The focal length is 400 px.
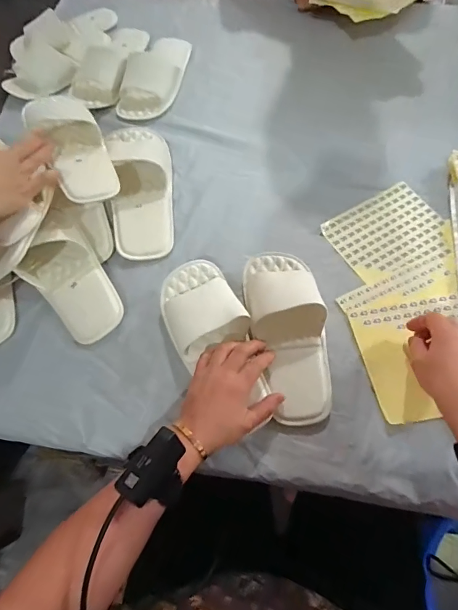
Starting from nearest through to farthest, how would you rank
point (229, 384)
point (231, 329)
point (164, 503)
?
1. point (164, 503)
2. point (229, 384)
3. point (231, 329)

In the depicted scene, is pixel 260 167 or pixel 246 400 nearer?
pixel 246 400

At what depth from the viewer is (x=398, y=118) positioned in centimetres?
69.8

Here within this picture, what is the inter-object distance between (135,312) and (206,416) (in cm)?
18.1

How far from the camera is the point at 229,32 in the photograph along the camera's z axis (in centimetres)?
82.5

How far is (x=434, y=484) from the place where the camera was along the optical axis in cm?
45.1

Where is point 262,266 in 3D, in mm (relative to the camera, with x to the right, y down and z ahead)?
(47, -54, 566)

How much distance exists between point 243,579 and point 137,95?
30.58 inches

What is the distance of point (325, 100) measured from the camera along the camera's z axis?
73.2 cm

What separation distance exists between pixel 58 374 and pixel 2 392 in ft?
0.23

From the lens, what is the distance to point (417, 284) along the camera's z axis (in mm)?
563

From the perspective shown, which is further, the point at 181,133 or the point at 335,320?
the point at 181,133

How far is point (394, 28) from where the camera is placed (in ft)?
2.71

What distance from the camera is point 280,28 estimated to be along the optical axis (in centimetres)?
83.3

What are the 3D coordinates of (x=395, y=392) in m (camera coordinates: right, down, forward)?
(0.204, 0.108, 0.493)

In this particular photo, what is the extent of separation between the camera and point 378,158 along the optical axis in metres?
0.67

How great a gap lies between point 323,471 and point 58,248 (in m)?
0.47

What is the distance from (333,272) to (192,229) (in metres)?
0.22

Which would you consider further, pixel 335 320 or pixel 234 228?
pixel 234 228

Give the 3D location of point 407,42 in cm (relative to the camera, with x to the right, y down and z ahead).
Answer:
(35.6, -52.2, 80.3)

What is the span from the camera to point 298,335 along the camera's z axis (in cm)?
52.5

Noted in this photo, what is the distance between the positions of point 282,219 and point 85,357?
13.94 inches

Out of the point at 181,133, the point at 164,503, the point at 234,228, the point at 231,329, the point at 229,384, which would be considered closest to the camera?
the point at 164,503
